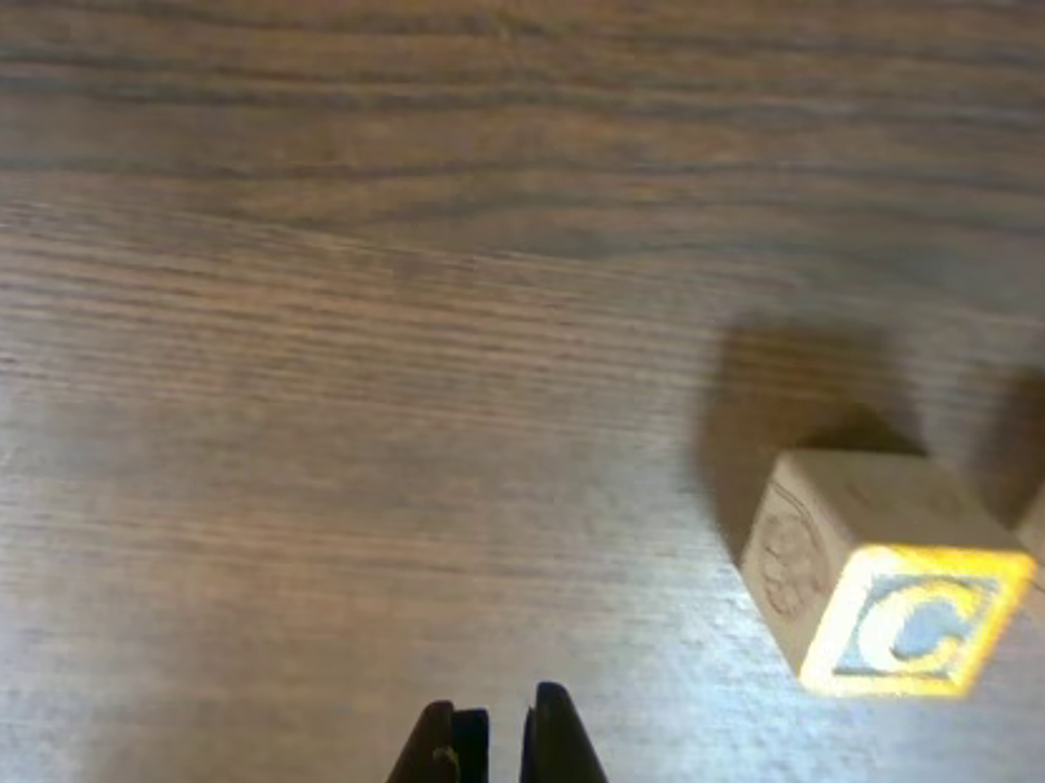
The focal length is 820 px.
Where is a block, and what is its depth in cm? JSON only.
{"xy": [885, 567], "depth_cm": 12.3}
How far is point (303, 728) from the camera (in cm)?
17.6
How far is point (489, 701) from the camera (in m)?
0.175
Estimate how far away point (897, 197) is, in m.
0.126
